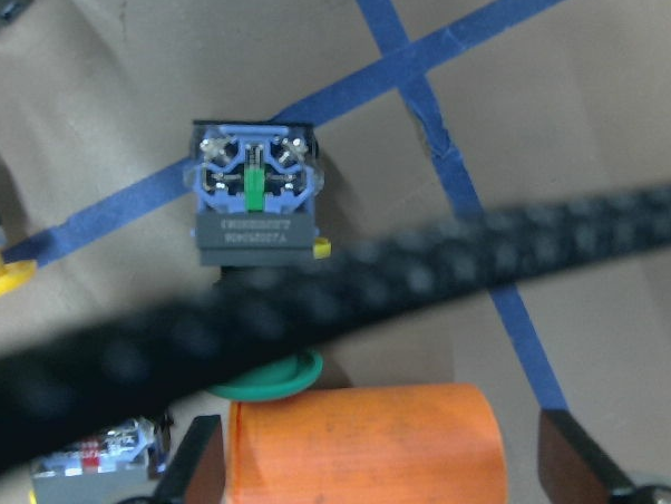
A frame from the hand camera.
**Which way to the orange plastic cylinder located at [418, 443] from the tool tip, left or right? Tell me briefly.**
right

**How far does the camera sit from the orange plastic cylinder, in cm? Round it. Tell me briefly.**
Looks like 15 centimetres.

